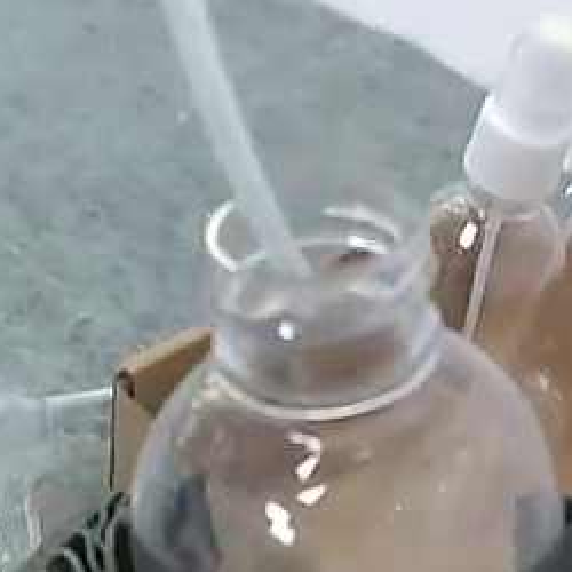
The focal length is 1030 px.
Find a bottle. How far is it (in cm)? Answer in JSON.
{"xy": [348, 536], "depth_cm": 9.6}
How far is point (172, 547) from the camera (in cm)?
10.4
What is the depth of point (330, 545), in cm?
9.6
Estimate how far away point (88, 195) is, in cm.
38.4
